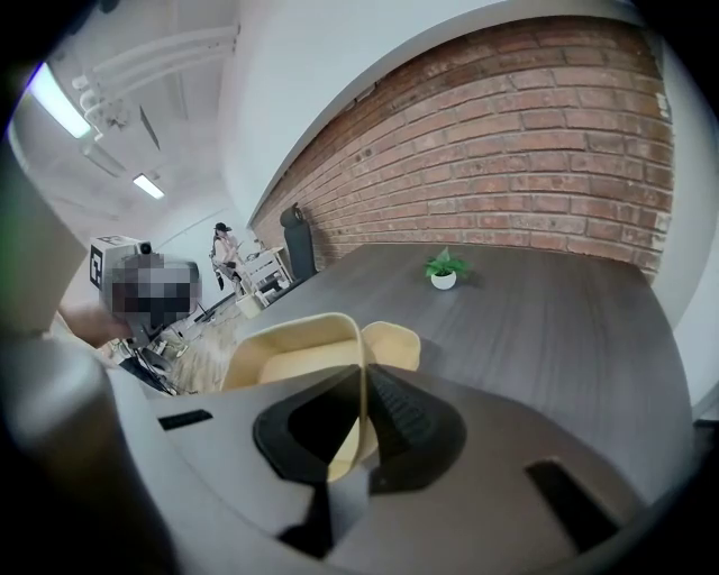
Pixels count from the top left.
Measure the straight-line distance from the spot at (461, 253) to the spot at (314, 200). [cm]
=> 107.9 centimeters
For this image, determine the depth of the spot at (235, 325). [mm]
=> 2429 millimeters
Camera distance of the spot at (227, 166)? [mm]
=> 2164 millimeters
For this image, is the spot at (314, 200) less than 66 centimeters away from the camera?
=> No
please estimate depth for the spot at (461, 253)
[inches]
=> 21.5 inches
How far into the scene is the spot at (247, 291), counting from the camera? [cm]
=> 214.7 centimeters
